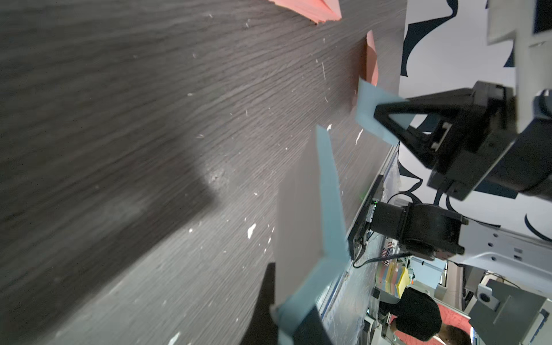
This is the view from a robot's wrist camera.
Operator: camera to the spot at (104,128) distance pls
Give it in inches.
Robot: 2.8 inches
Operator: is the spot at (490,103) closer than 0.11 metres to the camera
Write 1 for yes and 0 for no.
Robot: 0
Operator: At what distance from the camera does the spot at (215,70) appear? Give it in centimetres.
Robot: 10.2 centimetres
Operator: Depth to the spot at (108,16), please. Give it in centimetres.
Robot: 6.8 centimetres
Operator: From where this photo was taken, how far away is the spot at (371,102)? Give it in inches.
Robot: 8.7 inches
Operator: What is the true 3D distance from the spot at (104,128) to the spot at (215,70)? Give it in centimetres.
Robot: 5.5 centimetres
